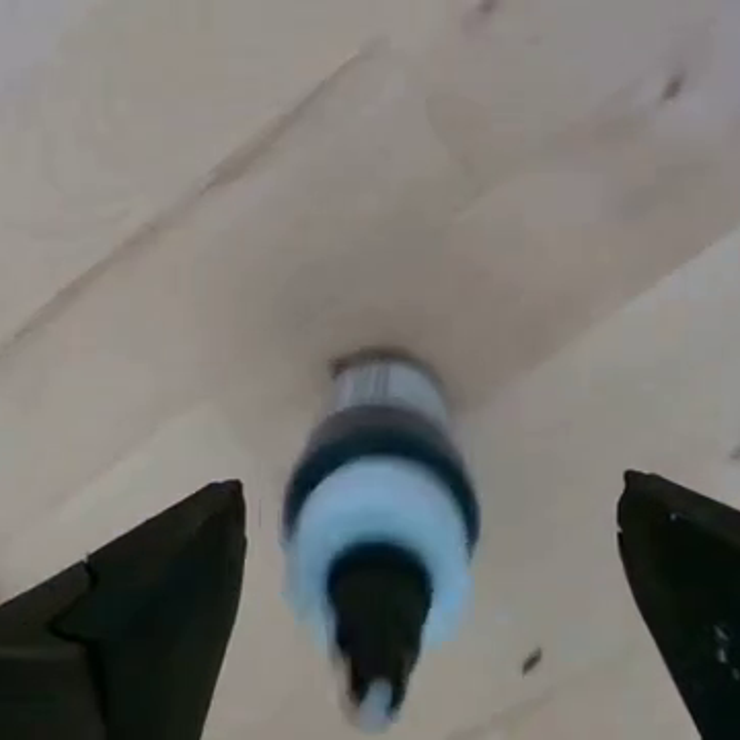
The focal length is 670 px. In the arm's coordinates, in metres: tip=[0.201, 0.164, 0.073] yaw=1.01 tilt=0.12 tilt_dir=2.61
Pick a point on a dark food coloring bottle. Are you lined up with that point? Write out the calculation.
Dark food coloring bottle: at (381, 512)
Going straight down, the gripper lands at: (422, 469)
Gap right in the image ≈ -0.008 m
Gap up in the image ≈ -0.005 m
Image right, in the arm's axes = (cos(yaw), sin(yaw)) = (cos(1.01), sin(1.01)) = (0.532, 0.847)
Image up, in the arm's axes = (-sin(yaw), cos(yaw)) = (-0.847, 0.532)
Move = gap right × image right + gap up × image up = -0.008 × (0.532, 0.847) + (-0.005) × (-0.847, 0.532) = (0.000, -0.009) m
Goal = tip + move = (0.201, 0.164) + (0.000, -0.009) = (0.201, 0.155) m
Length of the move = √(0.000² + (-0.009)²) = 0.009 m
Lined up (within 0.02 m)? 0.009 < 0.02, so yes
